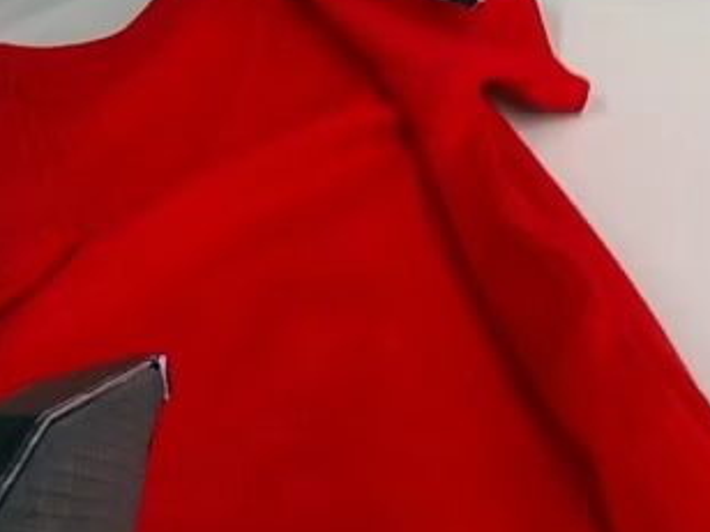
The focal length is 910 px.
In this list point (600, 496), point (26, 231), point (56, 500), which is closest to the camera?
point (56, 500)

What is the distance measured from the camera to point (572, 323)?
0.22 metres

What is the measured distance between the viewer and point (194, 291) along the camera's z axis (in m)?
0.26

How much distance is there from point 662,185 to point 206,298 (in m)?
0.14

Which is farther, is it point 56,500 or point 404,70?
point 404,70

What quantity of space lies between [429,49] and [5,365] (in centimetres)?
16.5

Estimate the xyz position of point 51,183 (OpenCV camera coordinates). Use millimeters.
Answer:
(-96, -26, 298)

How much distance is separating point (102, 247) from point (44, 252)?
0.65 inches

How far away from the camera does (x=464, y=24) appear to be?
1.049 ft

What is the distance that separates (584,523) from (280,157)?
0.15 meters

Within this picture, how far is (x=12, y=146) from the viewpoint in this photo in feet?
1.03

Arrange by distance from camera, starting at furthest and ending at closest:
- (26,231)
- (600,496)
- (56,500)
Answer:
(26,231), (600,496), (56,500)

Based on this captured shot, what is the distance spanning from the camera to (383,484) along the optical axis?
0.21 meters

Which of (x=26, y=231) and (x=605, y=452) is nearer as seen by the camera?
(x=605, y=452)

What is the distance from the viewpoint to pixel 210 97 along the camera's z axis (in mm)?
319

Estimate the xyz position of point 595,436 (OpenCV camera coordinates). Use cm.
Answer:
(5.5, 3.9, 20.2)

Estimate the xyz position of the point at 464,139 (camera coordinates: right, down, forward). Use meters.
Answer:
(0.034, -0.039, 0.278)

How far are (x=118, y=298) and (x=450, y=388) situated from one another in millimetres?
100

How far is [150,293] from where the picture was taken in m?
0.26

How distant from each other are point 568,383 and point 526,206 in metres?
0.06

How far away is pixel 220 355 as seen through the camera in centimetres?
24.4

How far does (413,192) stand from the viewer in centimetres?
27.2

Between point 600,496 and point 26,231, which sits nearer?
point 600,496
